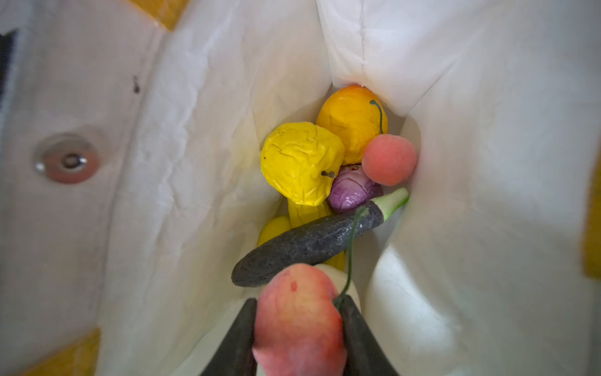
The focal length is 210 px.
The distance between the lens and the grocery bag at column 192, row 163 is 4.4 inches.
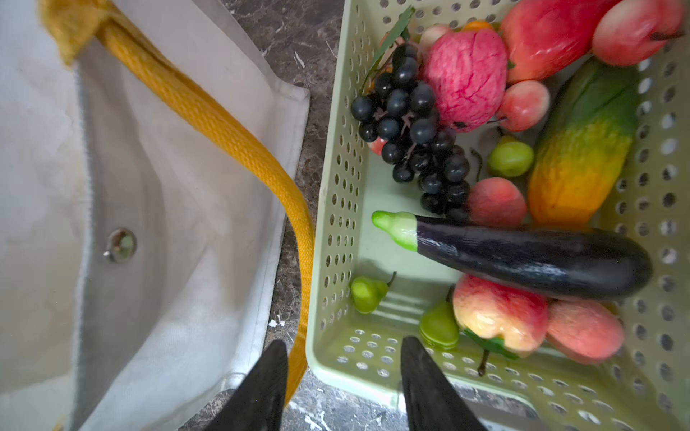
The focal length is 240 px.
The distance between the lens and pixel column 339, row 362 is 6.7 inches.
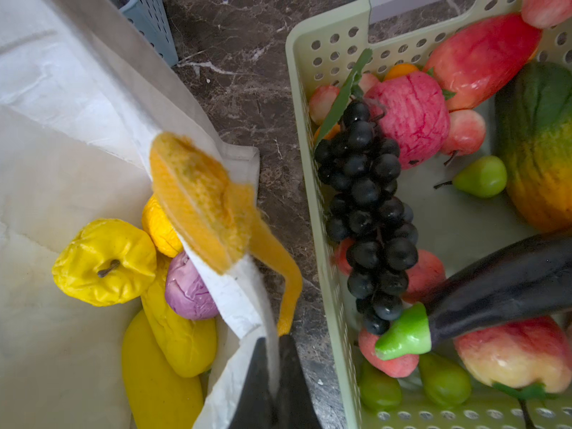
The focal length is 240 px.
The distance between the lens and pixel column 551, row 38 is 7.7 inches.
